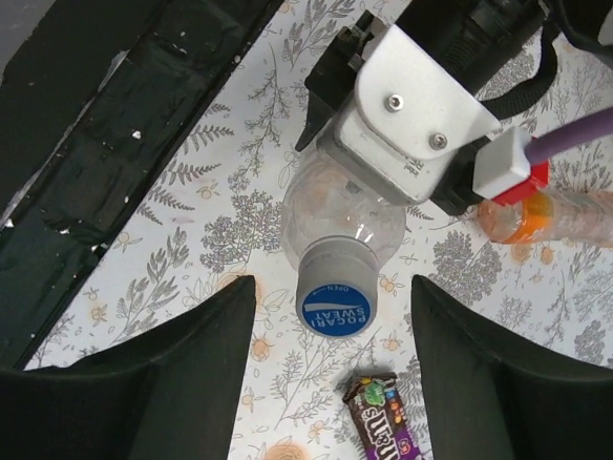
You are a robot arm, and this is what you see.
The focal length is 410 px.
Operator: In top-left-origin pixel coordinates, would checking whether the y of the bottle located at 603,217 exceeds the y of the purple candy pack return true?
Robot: no
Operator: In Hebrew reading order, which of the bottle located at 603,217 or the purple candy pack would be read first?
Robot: the bottle
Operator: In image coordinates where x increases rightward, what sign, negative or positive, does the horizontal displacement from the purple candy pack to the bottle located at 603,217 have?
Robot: positive
